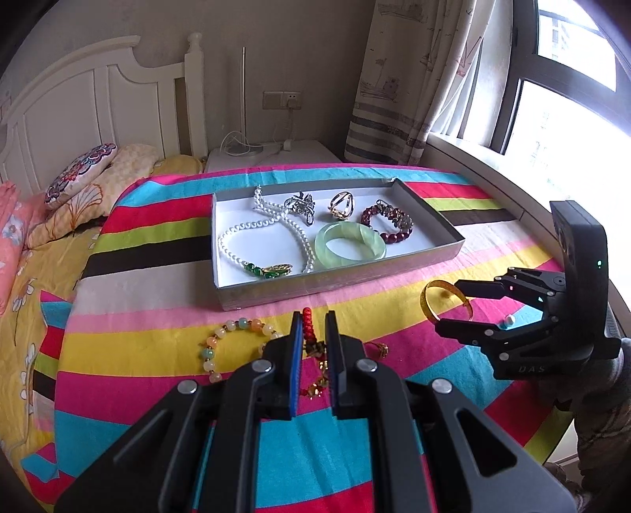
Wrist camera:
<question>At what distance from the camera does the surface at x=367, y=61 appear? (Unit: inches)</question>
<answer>~26.3 in</answer>
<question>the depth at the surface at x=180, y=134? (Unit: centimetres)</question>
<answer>~82.5 cm</answer>
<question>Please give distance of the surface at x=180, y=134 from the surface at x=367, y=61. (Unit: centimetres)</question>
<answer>~81.7 cm</answer>
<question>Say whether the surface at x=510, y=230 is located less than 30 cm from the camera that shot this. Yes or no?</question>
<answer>no</answer>
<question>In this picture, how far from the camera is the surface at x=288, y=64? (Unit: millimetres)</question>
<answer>~786 mm</answer>
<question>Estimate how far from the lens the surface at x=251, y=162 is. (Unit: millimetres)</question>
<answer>~808 mm</answer>
